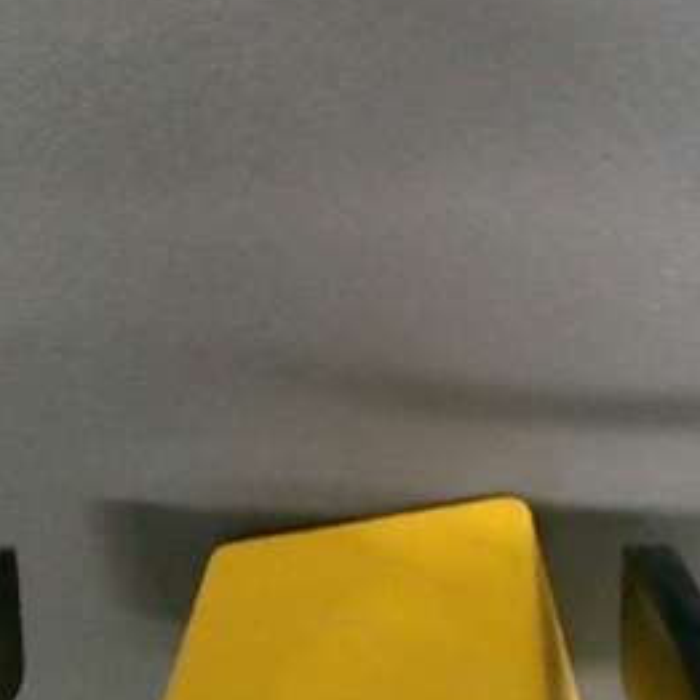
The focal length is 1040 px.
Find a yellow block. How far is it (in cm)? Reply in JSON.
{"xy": [372, 669], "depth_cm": 12.7}
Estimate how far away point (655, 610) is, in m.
0.129
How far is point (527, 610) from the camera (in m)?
0.131
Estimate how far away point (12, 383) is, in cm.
15.3
